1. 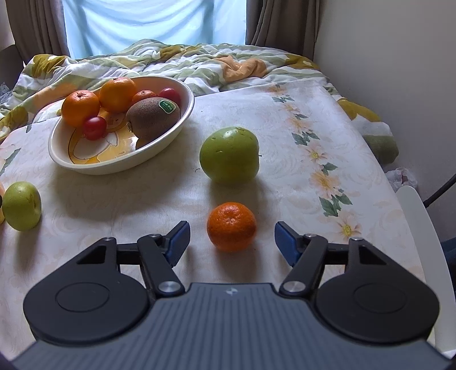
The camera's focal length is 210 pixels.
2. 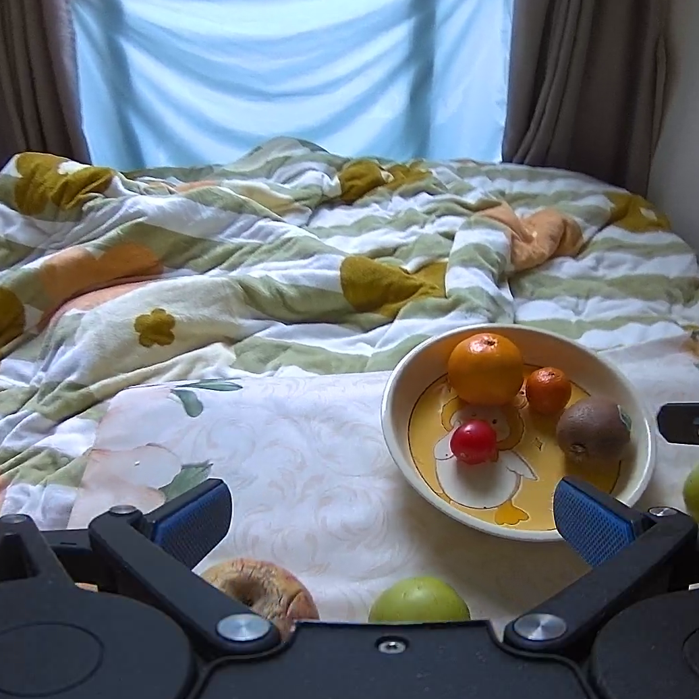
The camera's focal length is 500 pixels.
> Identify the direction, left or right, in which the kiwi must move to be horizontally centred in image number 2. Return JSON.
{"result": "left"}
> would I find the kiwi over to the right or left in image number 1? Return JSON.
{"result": "left"}
